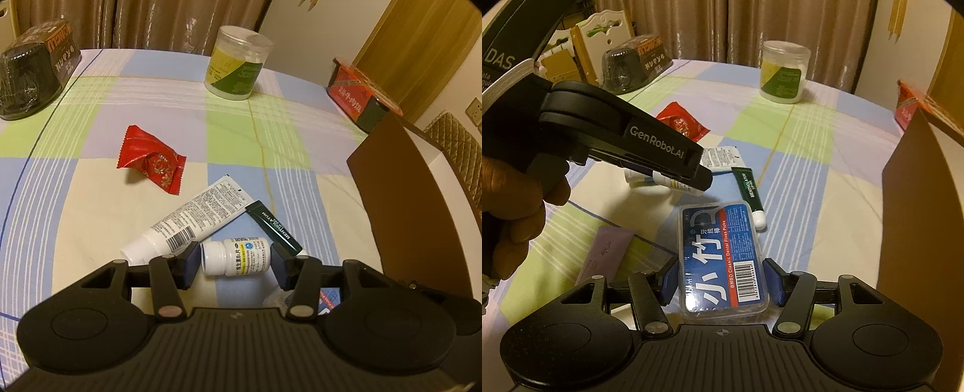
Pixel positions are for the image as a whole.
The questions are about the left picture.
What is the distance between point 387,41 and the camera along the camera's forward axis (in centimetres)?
39.9

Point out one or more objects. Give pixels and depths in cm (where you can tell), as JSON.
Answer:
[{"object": "brown box wall", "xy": [401, 193], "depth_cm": 22.7}, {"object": "dark green lip balm tube", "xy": [273, 226], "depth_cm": 21.5}, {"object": "dark wrapped package", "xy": [33, 82]}, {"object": "clear jar", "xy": [236, 63]}, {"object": "orange carton", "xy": [359, 94], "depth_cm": 37.9}, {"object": "small white pill bottle", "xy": [236, 256], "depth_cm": 14.4}]

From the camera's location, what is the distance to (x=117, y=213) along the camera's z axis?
181mm

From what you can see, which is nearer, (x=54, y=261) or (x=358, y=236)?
(x=54, y=261)

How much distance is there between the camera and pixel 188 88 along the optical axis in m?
0.307

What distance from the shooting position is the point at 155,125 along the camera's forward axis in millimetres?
249

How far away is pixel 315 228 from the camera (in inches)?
9.50

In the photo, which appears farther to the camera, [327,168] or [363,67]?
[363,67]

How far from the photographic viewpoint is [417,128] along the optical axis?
0.273m

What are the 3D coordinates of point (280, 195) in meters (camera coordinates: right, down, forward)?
(0.049, 0.003, 0.252)

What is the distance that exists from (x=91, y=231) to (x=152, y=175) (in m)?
0.079

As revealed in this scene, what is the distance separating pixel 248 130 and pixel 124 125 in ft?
0.527

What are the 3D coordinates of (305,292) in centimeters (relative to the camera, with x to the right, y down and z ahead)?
(2.4, 3.5, 7.1)

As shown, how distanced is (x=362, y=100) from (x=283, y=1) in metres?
0.799

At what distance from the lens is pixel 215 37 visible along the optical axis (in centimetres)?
105.5

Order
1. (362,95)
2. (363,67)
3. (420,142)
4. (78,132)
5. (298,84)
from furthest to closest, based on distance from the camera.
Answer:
(363,67) → (298,84) → (362,95) → (420,142) → (78,132)

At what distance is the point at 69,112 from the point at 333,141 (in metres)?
0.407

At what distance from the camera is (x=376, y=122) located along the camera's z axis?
38.6 cm
